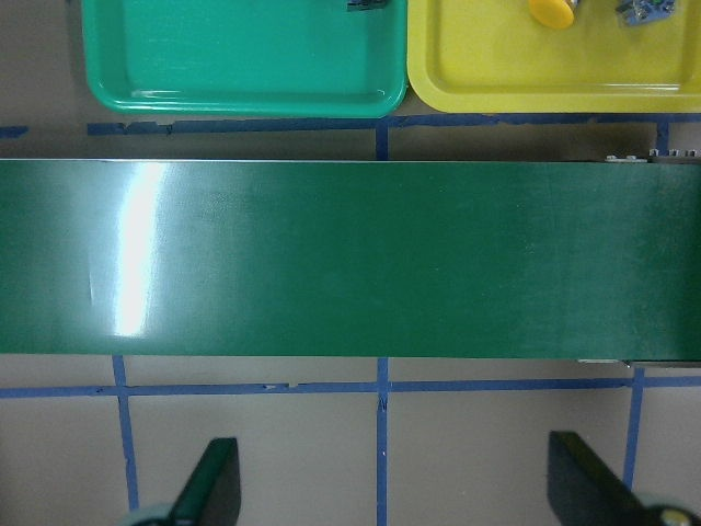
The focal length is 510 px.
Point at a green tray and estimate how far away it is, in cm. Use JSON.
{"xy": [230, 57], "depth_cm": 41.5}
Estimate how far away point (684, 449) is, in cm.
48.7
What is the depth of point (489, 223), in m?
0.372
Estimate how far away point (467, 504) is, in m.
0.500
